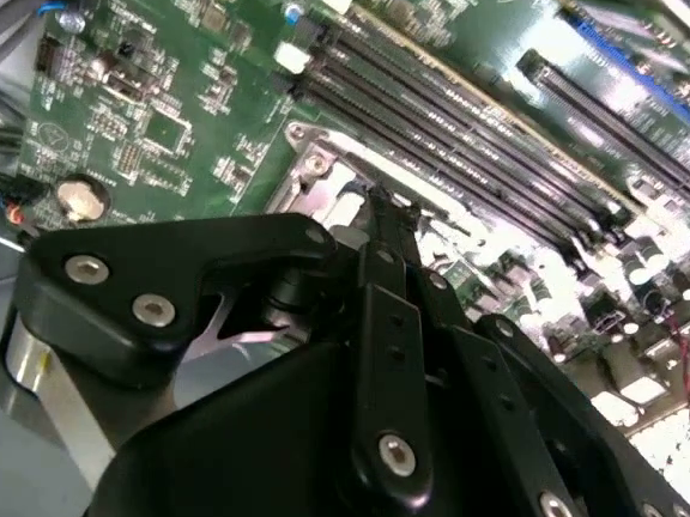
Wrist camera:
distance camera to the surface at [445, 330]: 10.0 cm
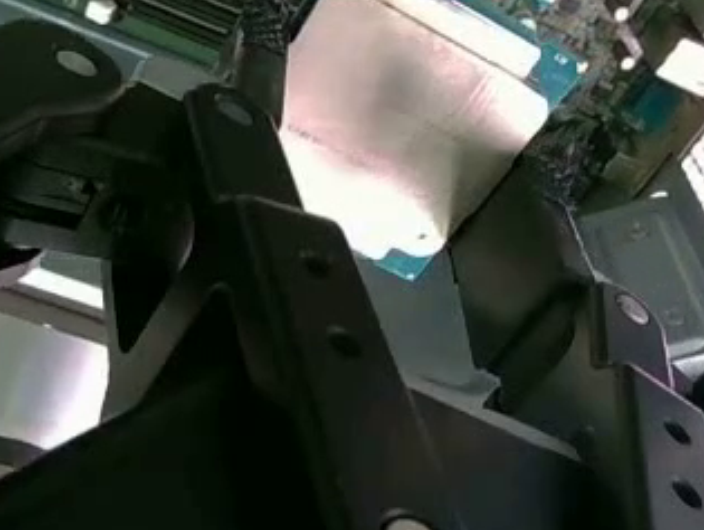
distance camera to the surface at [378, 130]: 14.4 cm
